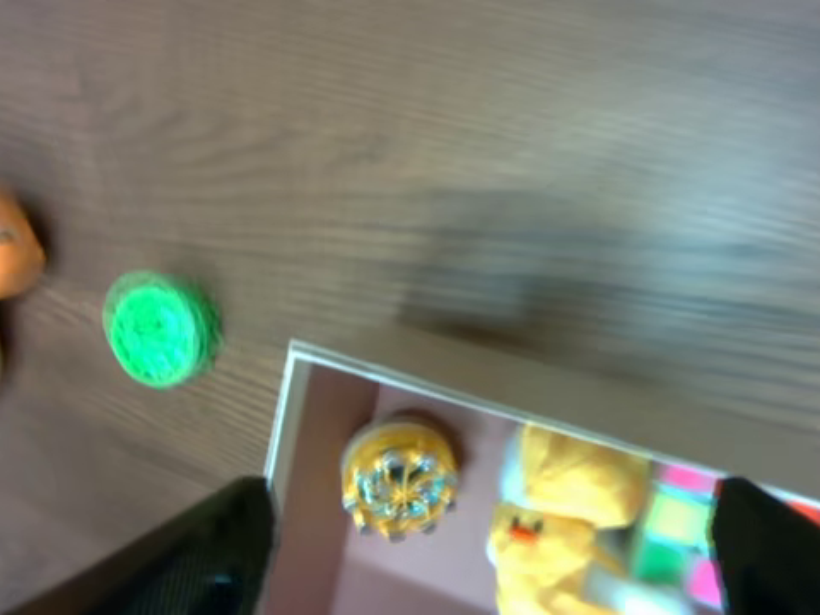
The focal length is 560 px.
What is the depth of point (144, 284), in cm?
27.8
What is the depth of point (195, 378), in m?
0.303
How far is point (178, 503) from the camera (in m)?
0.311
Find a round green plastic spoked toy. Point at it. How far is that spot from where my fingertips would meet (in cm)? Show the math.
Where the fingertips would meet: at (482, 508), depth ≈ 9.5 cm
Round green plastic spoked toy: at (159, 316), depth ≈ 27.8 cm
Forward = object depth − fingertip depth = 27.8 − 9.5 = 18.3 cm
Right of the fingertips ≈ -16.3 cm
Down from the fingertips ≈ -2.9 cm
Straight-line distance = √(forward² + right² + down²) = √(18.3² + (-16.3)² + (-2.9)²) = 24.7 cm
